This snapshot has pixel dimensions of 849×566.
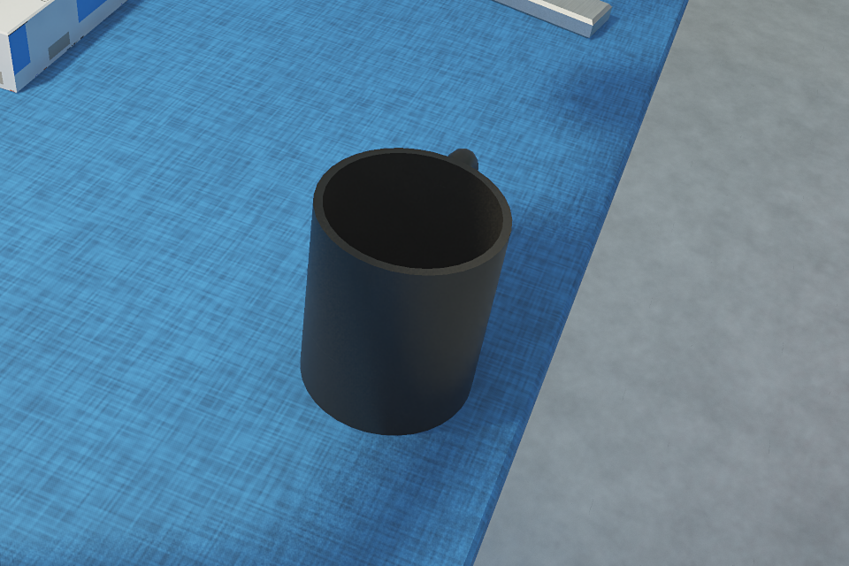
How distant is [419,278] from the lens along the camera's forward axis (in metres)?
0.309

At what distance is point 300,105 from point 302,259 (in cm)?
11.3

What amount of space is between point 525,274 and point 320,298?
125 millimetres

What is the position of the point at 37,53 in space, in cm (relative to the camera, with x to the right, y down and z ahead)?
(-18.3, -10.9, 48.4)

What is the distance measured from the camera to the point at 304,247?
16.81 inches

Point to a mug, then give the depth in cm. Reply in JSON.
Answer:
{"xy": [389, 316], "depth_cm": 32.1}

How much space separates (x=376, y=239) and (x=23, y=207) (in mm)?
154

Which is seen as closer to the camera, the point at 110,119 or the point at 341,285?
the point at 341,285

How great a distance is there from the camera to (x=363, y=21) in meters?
0.572

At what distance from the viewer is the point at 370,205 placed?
1.199 ft

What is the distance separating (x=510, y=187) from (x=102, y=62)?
0.697 ft

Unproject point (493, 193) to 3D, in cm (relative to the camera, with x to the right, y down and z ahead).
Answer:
(2.3, -3.0, 34.4)

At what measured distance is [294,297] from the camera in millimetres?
404

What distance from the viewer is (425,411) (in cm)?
35.6

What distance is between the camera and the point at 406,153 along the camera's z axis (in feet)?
1.159

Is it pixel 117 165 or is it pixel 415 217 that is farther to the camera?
pixel 117 165

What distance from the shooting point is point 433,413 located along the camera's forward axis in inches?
14.13

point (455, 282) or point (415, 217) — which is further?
point (415, 217)
